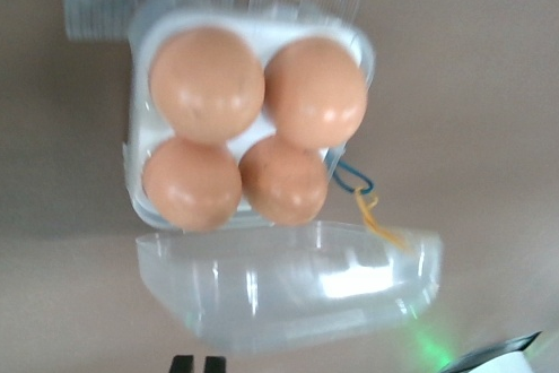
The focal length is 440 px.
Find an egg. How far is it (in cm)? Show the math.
Location: (207, 86)
Opposite edges: (169, 37), (245, 129)
Apparent span = √((245 - 169)² + (129 - 37)²) = 119 px
Real span ≈ 4.5 cm
Distance from the camera = focal length × real span / apparent span = 440 × 4.5 / 119 = 16.6 cm
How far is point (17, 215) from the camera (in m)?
0.22
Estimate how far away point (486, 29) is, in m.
0.25
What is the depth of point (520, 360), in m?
0.77
